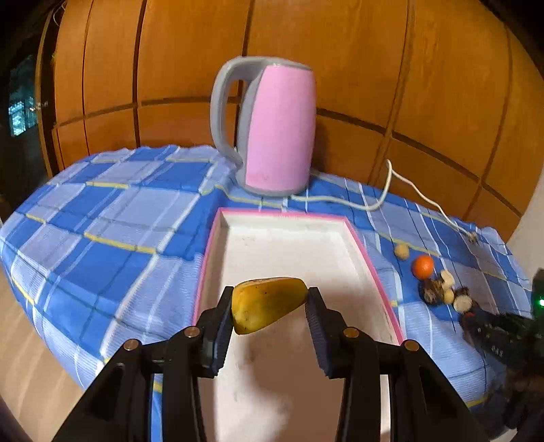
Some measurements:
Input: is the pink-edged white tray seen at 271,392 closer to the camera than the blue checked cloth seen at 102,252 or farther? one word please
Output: Closer.
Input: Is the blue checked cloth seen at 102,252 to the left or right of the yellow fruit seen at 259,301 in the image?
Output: Left.
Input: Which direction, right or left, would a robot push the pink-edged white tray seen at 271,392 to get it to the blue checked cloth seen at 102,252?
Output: Left.
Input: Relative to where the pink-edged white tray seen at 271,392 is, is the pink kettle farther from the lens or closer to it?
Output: Farther.
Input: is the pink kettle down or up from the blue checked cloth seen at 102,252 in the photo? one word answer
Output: Up.
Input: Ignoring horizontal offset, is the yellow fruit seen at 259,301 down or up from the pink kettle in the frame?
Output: Down.
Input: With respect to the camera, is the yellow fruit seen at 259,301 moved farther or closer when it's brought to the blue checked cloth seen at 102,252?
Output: Farther.
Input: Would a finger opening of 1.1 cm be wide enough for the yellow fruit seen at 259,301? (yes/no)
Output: No.
